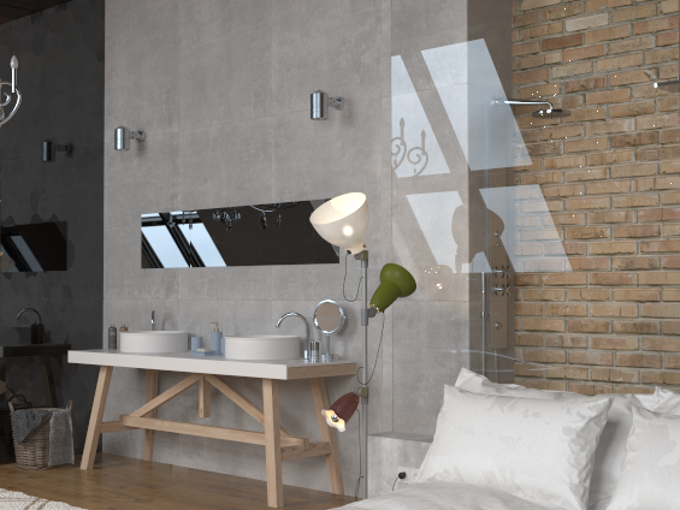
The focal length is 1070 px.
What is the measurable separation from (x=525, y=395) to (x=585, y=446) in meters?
0.47

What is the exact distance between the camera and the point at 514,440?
153 inches

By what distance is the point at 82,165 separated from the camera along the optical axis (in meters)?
7.53

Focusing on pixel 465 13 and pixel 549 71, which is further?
pixel 465 13

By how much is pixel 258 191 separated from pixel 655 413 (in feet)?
11.2

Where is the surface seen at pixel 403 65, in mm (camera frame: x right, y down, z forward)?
(298, -893, 5050)

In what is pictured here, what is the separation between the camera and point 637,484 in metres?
3.55

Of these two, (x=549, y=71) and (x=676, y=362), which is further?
(x=549, y=71)

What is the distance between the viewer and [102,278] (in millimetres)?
7644

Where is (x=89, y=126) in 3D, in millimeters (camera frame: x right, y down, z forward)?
(-1800, -921, 7590)

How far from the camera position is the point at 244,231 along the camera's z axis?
6.66 metres

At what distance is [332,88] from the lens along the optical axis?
20.3 feet

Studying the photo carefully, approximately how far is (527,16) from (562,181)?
0.74m

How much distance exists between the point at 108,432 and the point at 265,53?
294cm

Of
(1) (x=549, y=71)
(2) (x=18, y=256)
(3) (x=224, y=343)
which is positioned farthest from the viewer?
(2) (x=18, y=256)

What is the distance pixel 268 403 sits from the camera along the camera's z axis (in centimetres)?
581

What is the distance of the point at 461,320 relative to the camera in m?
4.79

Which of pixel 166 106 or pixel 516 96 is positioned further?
pixel 166 106

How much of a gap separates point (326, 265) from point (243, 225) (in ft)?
2.44

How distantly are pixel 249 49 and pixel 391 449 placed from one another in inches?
117

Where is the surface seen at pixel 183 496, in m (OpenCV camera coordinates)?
(-0.88, 1.36, 5.97)

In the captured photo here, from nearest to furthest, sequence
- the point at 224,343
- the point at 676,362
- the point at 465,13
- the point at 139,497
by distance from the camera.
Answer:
the point at 676,362 → the point at 465,13 → the point at 139,497 → the point at 224,343

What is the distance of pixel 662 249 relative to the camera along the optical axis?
418 cm
